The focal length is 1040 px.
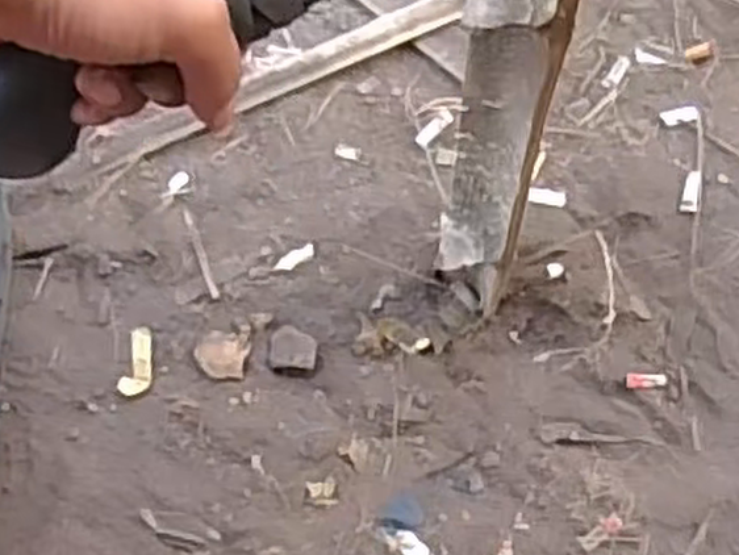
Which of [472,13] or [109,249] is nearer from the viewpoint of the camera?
[472,13]

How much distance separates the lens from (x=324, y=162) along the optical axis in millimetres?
768

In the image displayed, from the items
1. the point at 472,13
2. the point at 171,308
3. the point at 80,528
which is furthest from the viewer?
the point at 171,308

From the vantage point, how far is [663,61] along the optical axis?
0.809m

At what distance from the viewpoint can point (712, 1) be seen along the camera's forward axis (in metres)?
0.837

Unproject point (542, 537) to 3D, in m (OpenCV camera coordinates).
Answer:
(0.108, 0.161, 0.643)

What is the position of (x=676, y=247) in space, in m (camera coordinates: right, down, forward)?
(0.219, -0.021, 0.728)

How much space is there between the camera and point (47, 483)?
66.5 centimetres

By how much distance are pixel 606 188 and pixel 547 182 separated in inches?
1.72

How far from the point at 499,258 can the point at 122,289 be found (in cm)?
26.6

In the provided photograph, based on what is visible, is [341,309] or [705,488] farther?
[341,309]

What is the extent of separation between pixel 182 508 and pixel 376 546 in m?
0.121

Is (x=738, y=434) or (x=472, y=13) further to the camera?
(x=738, y=434)

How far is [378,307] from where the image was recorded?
0.729 metres

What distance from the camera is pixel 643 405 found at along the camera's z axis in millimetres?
685

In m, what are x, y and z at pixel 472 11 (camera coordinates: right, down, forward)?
(0.044, -0.112, 0.436)

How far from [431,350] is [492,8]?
0.324 m

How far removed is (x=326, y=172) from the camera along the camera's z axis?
2.504ft

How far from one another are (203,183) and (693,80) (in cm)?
38.5

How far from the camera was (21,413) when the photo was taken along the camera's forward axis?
0.688 m

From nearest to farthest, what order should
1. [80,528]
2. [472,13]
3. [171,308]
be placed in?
[472,13] → [80,528] → [171,308]

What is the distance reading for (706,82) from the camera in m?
0.798

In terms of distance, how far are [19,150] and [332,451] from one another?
14.10 inches
